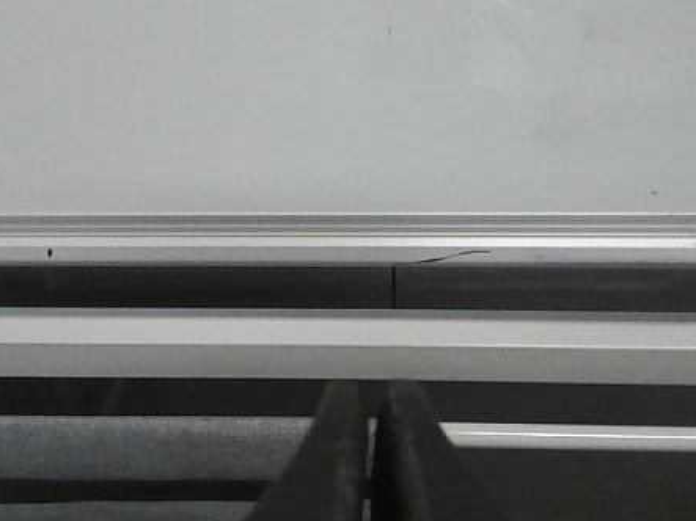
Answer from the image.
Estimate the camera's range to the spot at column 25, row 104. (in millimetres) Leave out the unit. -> 242
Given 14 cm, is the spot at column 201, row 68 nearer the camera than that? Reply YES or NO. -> NO.
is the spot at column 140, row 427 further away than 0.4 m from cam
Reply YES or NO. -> NO.
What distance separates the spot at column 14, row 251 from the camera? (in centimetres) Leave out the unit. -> 27.3
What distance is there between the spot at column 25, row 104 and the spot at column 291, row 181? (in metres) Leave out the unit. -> 0.085
